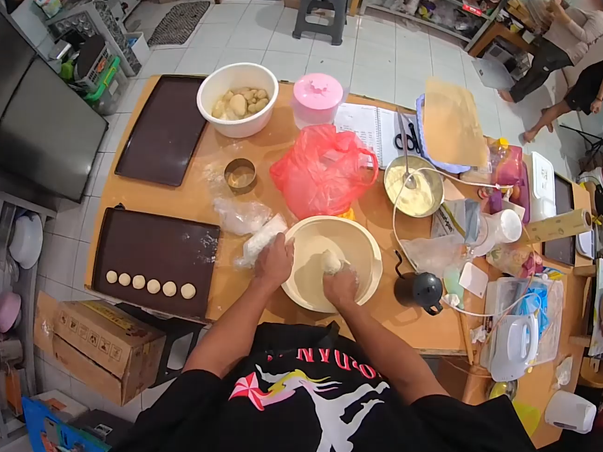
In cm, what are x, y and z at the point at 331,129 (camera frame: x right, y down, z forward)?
(7.2, -24.5, 69.3)

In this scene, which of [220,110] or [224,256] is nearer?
[224,256]

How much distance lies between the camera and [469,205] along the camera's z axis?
2.005 ft

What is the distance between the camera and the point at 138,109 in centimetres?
73.2

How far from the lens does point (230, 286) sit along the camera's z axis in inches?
26.94

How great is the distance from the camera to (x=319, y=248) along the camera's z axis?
700 mm

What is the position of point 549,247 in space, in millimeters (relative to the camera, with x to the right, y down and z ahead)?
(951, 58, 790)

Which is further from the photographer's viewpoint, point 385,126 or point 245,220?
point 385,126

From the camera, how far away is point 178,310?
2.136 feet

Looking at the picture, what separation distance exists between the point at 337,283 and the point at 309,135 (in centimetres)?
35.3

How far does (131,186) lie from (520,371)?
1213 mm

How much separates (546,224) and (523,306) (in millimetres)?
249

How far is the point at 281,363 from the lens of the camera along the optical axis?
36.5 cm

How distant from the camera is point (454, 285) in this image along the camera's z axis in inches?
27.42

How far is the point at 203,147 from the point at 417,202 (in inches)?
24.13

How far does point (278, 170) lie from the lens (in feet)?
2.446

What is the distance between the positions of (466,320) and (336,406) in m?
0.587

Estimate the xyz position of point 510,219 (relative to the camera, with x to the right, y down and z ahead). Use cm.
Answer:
(56.3, -3.1, 62.3)

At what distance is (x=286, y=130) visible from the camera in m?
0.767

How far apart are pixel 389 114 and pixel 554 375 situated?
1.177m

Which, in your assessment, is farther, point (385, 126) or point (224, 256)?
point (385, 126)
